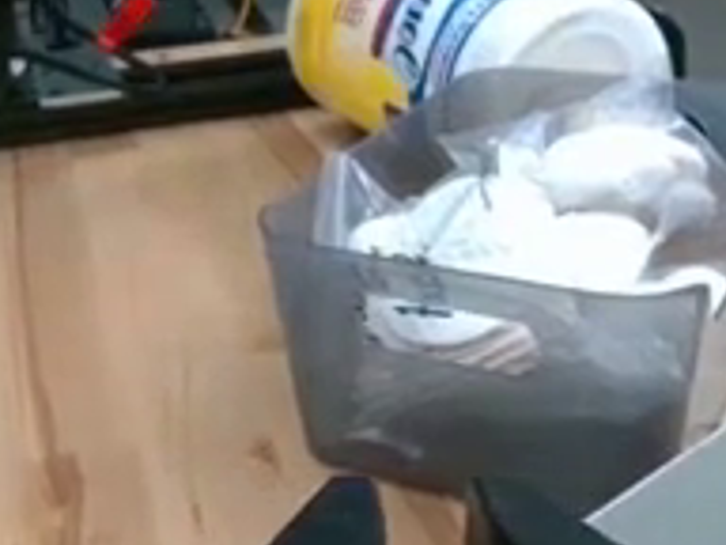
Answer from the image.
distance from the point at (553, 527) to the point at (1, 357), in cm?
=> About 42.4 centimeters, straight-line.
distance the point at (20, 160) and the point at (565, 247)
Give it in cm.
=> ~39.4 centimeters
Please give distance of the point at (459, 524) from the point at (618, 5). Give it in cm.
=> Best guess: 27.9 centimeters.
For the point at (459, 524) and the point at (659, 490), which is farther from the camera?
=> The point at (459, 524), it's more distant.
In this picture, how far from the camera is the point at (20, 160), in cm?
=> It's about 70.9 centimeters away.
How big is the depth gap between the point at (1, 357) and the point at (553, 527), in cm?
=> It's 39.3 centimeters farther away.
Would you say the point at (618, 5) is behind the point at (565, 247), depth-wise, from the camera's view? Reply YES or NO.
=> YES
